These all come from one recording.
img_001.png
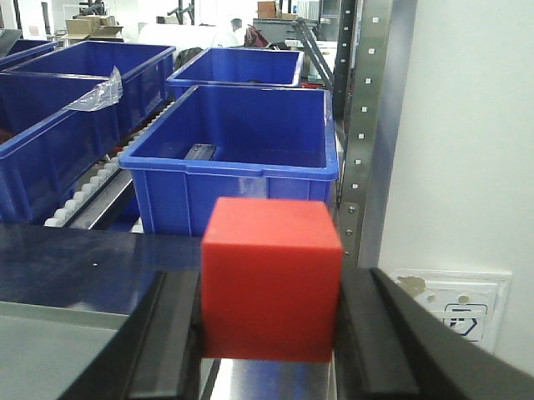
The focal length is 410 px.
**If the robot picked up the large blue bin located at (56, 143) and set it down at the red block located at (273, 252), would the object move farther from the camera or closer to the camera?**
closer

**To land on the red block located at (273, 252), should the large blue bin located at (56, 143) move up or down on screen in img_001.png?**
down

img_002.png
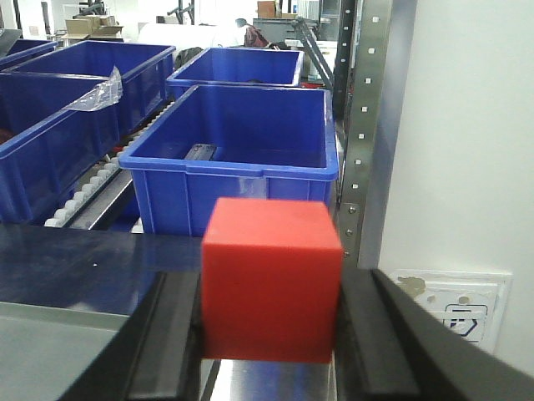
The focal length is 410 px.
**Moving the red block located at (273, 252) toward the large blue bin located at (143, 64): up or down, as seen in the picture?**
up

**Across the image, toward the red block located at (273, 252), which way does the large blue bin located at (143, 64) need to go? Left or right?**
right

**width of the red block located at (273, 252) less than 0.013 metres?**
Nope

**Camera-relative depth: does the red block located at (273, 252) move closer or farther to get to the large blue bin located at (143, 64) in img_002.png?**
farther

